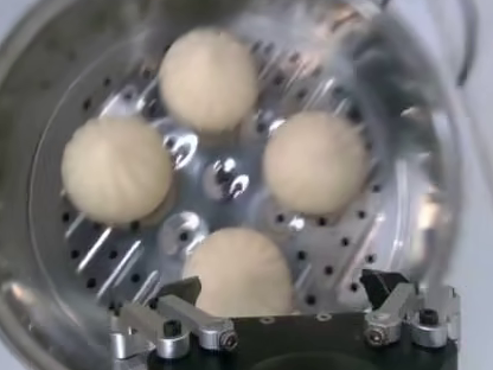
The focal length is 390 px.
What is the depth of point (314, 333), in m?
0.152
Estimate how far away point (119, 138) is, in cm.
25.8
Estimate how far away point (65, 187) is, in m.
0.264
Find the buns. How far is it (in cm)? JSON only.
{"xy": [209, 77], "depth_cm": 26.7}
